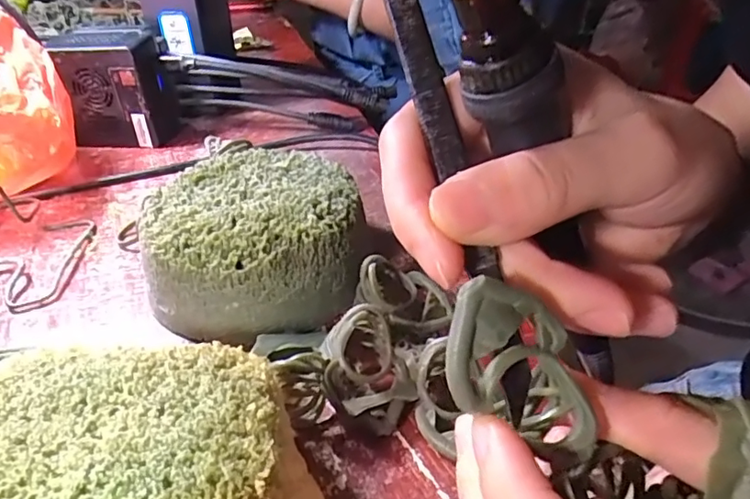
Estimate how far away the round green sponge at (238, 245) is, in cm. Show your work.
Opposite edges: (138, 243), (367, 243)
Actual size ≈ 10.9 cm
Size in the image = 367 − 138 = 229 px
Focal length ≈ 550 px
Distance = focal length × actual size ÷ size in the image = 550 × 10.9 ÷ 229 = 26.2 cm
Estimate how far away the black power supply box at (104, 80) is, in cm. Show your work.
Opposite edges: (45, 41), (175, 136)
Actual size ≈ 11.9 cm
Size in the image = √((175 − 45)² + (136 − 41)²) = 161 px
Distance = focal length × actual size ÷ size in the image = 550 × 11.9 ÷ 161 = 40.7 cm
